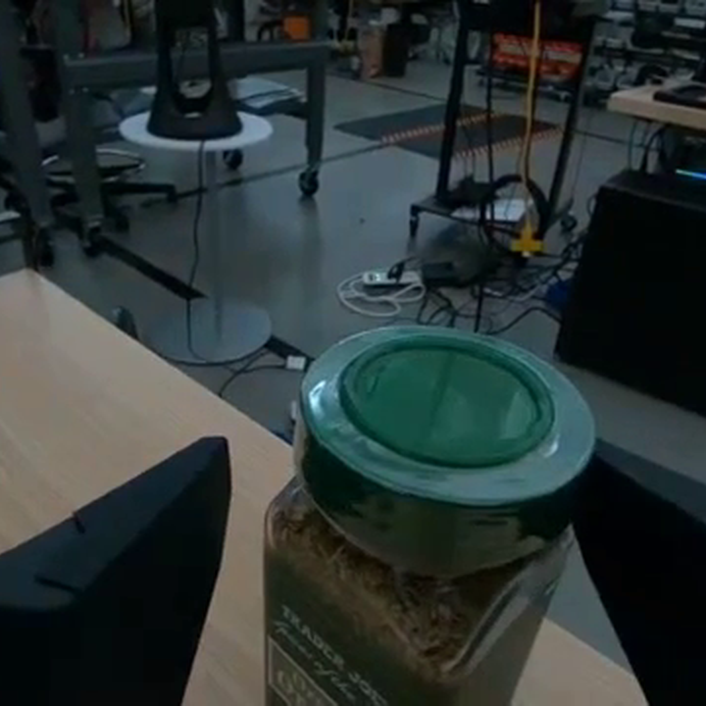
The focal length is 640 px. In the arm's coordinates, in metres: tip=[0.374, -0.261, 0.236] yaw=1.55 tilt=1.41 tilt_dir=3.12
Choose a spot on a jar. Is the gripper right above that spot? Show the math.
Jar: at (430, 512)
Going straight down, the gripper lands at: (399, 464)
Offset right in the image ≈ 0.001 m
Offset up in the image ≈ -0.026 m
Image right, in the arm's axes = (cos(yaw), sin(yaw)) = (cos(1.55), sin(1.55)) = (0.021, 1.000)
Image up, in the arm's axes = (-sin(yaw), cos(yaw)) = (-1.000, 0.021)
Move = offset right × image right + offset up × image up = 0.001 × (0.021, 1.000) + (-0.026) × (-1.000, 0.021) = (0.026, 0.000) m
New position = tip + move = (0.374, -0.261) + (0.026, 0.000) = (0.400, -0.261) m
Length of the move = √(0.026² + 0.000²) = 0.026 m
Lined up (within 0.02 m)? 0.026 ≥ 0.02, so no
